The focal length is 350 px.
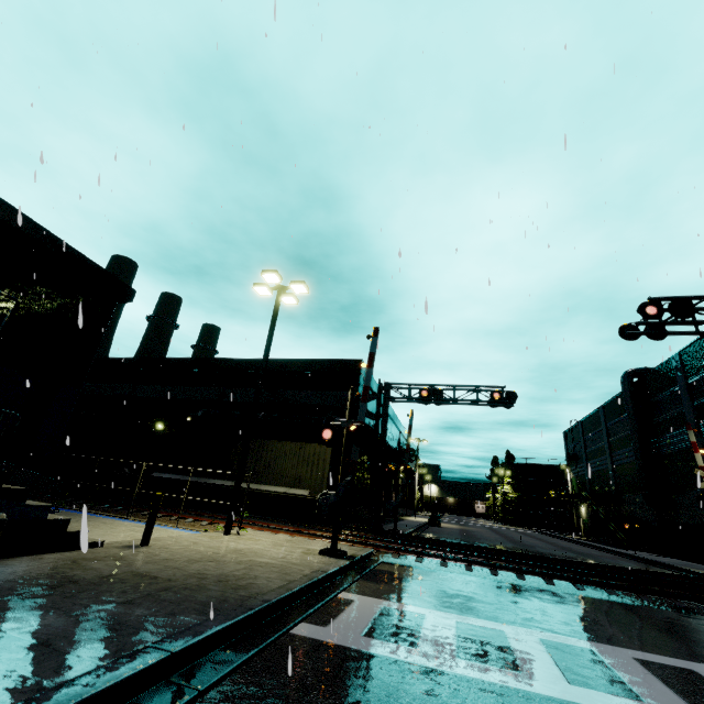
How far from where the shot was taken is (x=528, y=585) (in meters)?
10.6

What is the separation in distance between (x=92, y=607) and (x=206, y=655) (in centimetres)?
171

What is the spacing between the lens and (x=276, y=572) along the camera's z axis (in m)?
7.52

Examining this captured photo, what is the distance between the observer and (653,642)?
675 centimetres

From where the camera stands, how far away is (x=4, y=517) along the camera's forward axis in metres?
5.37

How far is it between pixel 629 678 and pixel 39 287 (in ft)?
72.0

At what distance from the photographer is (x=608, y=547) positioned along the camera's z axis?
32.7 m

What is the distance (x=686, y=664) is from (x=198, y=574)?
8500mm

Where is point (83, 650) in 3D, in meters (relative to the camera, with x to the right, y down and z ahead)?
(-2.62, 2.91, 3.43)

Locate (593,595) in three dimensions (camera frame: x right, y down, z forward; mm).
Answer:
(7009, 7073, 10219)

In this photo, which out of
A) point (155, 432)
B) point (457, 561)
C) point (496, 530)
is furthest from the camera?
point (496, 530)

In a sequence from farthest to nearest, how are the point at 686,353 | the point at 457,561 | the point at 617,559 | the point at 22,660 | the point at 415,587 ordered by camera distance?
the point at 686,353 → the point at 617,559 → the point at 457,561 → the point at 415,587 → the point at 22,660

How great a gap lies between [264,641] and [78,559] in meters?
4.56

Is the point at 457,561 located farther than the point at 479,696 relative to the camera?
Yes

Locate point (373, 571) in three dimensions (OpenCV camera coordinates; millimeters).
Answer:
(626, 6400, 10266)

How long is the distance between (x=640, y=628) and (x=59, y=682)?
1041 centimetres

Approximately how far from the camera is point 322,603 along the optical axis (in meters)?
6.54

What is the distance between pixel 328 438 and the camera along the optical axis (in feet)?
38.2

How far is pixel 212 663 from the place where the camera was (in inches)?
153

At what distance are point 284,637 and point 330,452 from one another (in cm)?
1392

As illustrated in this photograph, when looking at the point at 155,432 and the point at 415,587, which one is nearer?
the point at 415,587

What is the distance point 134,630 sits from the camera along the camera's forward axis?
398 centimetres
